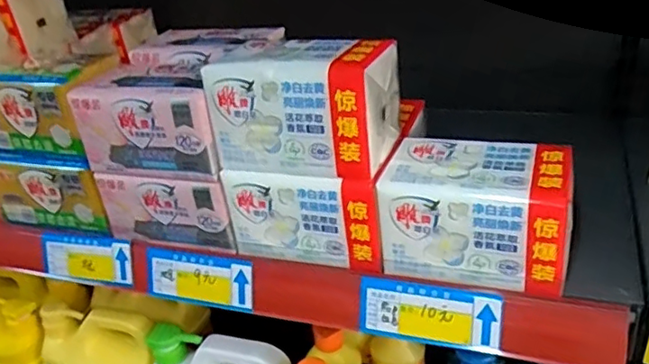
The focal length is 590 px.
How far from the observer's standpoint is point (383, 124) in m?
0.36

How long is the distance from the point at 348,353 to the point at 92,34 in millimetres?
393

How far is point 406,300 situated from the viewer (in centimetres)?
37.2

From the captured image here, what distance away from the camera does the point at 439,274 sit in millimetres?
361

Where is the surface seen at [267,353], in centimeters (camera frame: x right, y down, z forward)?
(-5.3, 15.9, 54.2)

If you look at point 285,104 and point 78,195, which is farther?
point 78,195

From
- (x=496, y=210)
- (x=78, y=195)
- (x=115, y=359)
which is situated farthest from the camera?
(x=115, y=359)

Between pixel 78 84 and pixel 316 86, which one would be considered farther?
pixel 78 84

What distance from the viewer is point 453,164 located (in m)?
0.36

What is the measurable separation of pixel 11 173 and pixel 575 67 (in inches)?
22.85

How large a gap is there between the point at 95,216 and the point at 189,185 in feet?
0.32

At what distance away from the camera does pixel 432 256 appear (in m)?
0.36

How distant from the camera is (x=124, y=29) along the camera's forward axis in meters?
0.60

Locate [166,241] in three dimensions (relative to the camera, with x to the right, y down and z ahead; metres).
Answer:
(-0.117, 0.044, 0.434)

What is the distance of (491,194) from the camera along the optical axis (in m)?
0.33

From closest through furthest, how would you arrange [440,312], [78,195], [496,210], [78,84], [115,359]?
1. [496,210]
2. [440,312]
3. [78,84]
4. [78,195]
5. [115,359]

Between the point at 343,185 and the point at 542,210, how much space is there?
0.11 meters

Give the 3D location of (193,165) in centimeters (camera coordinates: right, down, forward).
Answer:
(-8.7, -1.1, 38.8)

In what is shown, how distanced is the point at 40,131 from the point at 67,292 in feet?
1.02

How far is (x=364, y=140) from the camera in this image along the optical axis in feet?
1.12

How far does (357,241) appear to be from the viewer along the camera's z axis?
14.65 inches

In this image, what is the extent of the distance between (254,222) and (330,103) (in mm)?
105

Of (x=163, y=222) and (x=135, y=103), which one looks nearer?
(x=135, y=103)
